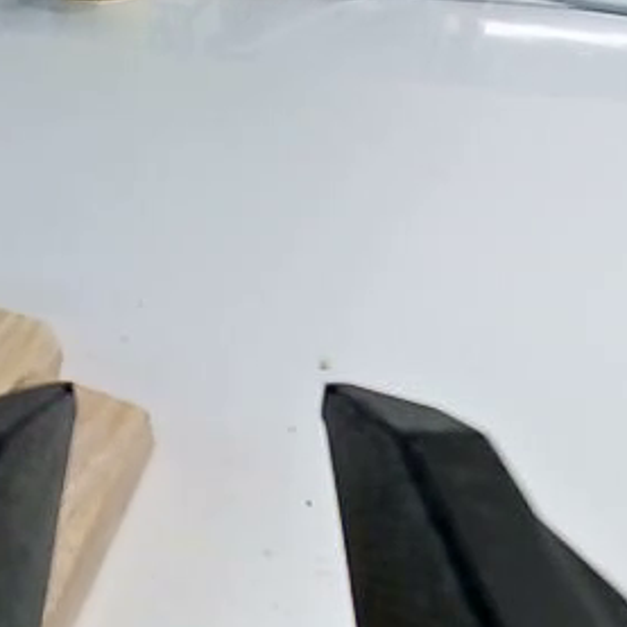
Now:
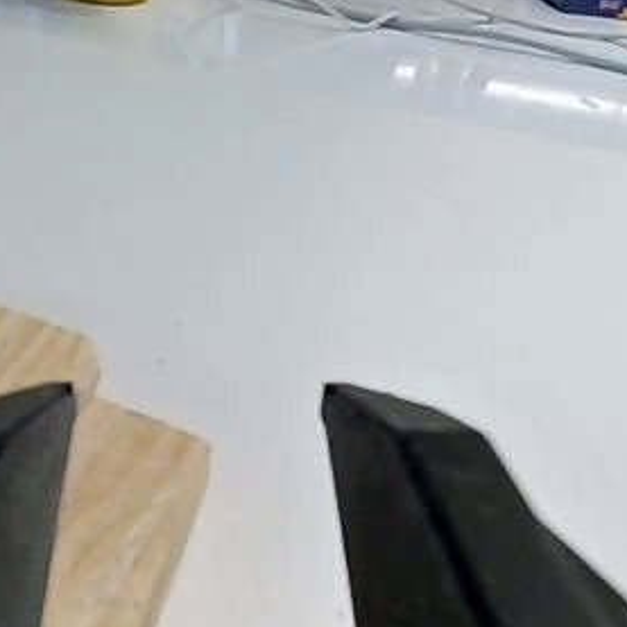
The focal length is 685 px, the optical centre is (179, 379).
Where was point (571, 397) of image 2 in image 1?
[519, 349]
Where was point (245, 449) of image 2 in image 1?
[196, 416]
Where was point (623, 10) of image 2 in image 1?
out of view
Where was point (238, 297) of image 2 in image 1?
[203, 276]
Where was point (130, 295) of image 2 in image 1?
[100, 281]
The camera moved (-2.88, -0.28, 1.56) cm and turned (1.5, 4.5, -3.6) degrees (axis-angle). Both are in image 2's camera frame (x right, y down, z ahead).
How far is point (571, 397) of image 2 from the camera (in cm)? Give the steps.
Same point in image 1: (519, 349)
Lens distortion: small
Without the rotation = (519, 349) rotated by (-1.5, -4.5, 3.6) degrees = (455, 387)
Parallax in x = 455 - 571 = -116 px
Pixels from centre = 455 - 179 = 276 px
Depth = (focal length * move right - pixels from centre * move ahead) / parallax = (685 * (-2.88) - 276 * 1.56) / (-116) = (-1972.8 - 430.56) / (-116) = -2403.36 / (-116) = 20.7 cm
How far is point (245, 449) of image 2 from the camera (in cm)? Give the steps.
Same point in image 1: (196, 416)
Lens distortion: small
Without the rotation = (196, 416) rotated by (-1.5, -4.5, 3.6) degrees = (139, 433)
Parallax in x = 139 - 245 = -106 px
Pixels from centre = 139 - 179 = -40 px
Depth = (focal length * move right - pixels from centre * move ahead) / parallax = (685 * (-2.88) - (-40) * 1.56) / (-106) = (-1972.8 - (-62.4)) / (-106) = -1910.4 / (-106) = 18.0 cm
